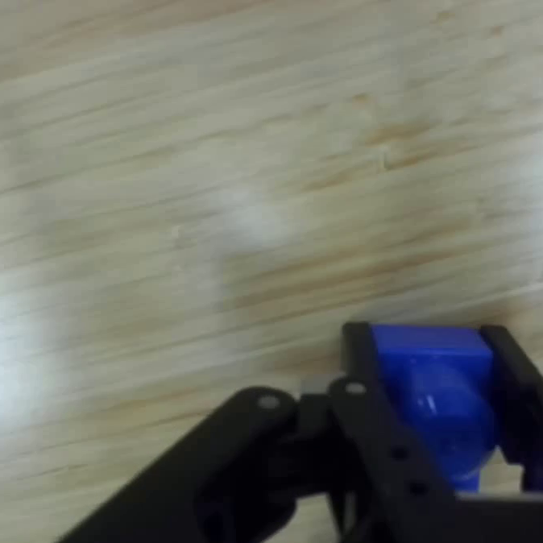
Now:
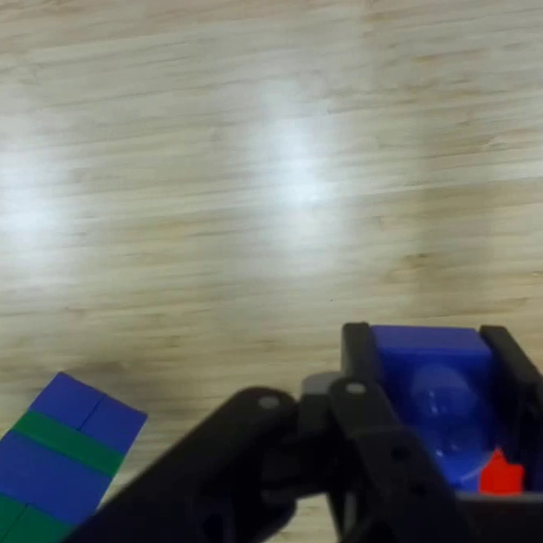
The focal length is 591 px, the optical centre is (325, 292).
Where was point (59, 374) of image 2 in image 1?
out of view
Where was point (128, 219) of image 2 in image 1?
[41, 409]
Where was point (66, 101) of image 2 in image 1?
out of view
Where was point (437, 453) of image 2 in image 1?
moved
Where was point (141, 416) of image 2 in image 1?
out of view
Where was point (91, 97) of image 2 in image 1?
out of view
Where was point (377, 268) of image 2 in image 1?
hidden
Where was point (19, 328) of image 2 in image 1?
out of view
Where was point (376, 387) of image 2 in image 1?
on the gripper
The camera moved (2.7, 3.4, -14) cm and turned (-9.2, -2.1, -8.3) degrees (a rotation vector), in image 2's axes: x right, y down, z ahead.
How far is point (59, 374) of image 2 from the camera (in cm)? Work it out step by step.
In image 1: out of view, so can't triangulate
Depth by eye ~ 37.3 cm
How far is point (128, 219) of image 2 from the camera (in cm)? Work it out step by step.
In image 1: (41, 409)
Lens distortion: small
Corrected for the turn = (41, 409) rotated by (9.2, 2.1, 8.3) degrees = (64, 273)
Parallax in x = 64 - 128 = -64 px
Pixels from centre = 64 - 325 = -261 px
Depth = (focal length * move right - pixels from centre * move ahead) / parallax = (591 * 2.7 - (-261) * (-14)) / (-64) = (1595.7 - 3654) / (-64) = -2058.3 / (-64) = 32.2 cm
